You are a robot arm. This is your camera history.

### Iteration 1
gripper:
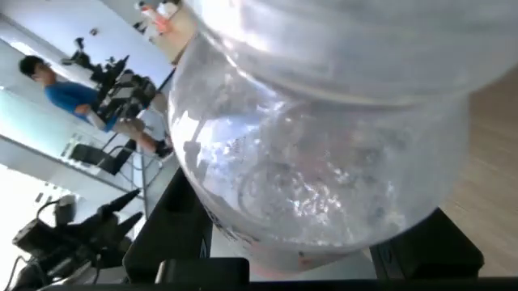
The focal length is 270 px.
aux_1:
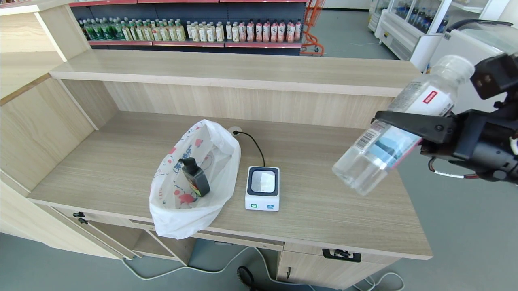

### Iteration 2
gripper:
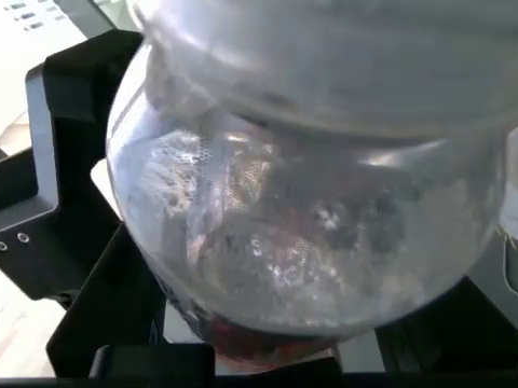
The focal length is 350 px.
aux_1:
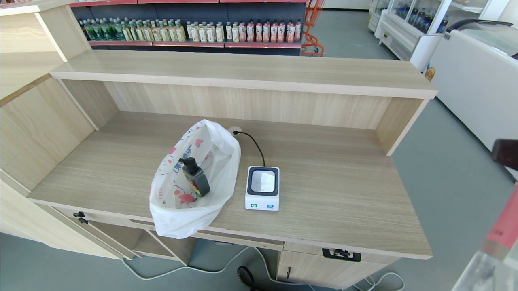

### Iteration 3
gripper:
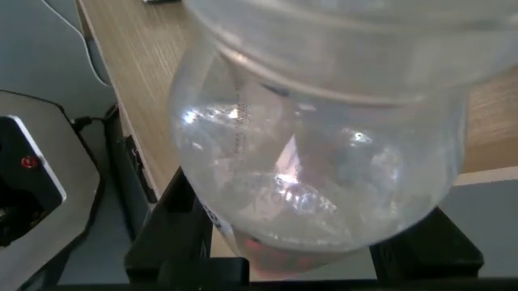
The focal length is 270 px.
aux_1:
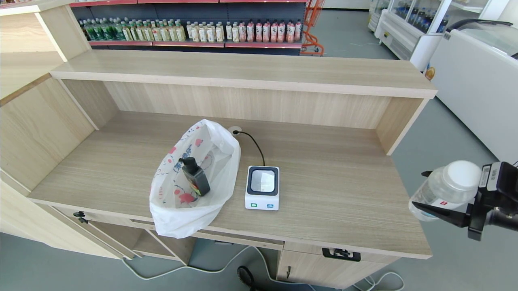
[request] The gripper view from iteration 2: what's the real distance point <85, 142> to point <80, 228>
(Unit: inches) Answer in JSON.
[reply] {"value_in": 2.9}
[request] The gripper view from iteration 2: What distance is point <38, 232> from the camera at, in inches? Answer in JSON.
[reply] {"value_in": 9.1}
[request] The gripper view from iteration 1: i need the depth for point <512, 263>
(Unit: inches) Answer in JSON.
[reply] {"value_in": 10.8}
